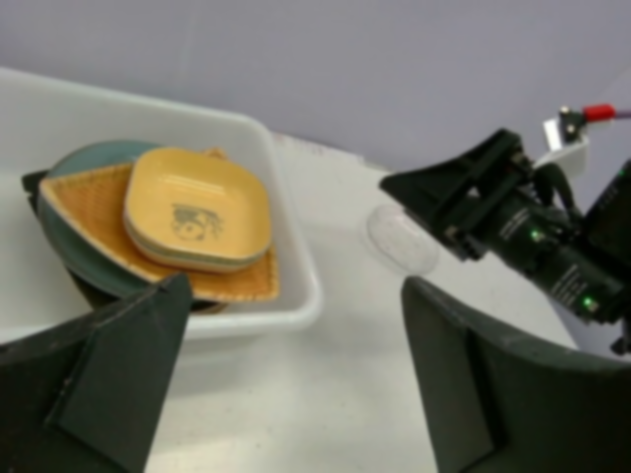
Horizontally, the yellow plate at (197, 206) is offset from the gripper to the left.
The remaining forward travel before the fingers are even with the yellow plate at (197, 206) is 21 cm.
